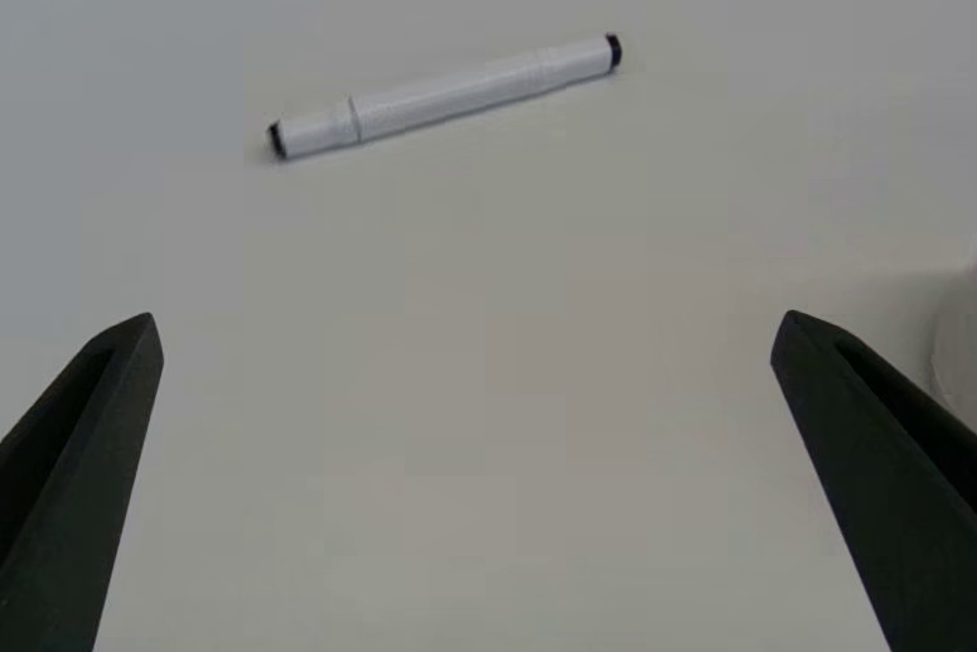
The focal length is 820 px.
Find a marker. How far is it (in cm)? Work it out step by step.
Pixel: (525, 76)
Edges: (269, 141), (620, 53)
Size in pixels = sqrt((620 - 269)**2 + (141 - 53)**2) = 362 px
Physical size ~ 15.6 cm
Depth = focal length * physical size / size in pixels = 820 * 15.6 / 362 = 35.3 cm
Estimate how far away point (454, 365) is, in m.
0.309
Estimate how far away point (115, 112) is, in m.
0.374
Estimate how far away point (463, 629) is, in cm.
27.2
